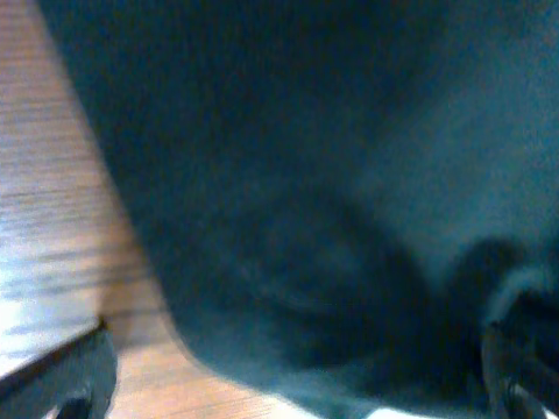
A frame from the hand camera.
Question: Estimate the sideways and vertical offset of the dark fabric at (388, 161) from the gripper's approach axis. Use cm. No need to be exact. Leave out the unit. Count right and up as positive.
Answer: 2, 4

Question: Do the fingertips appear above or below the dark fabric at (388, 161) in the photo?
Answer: below

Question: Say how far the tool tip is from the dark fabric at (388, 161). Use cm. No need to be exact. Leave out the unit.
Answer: 5

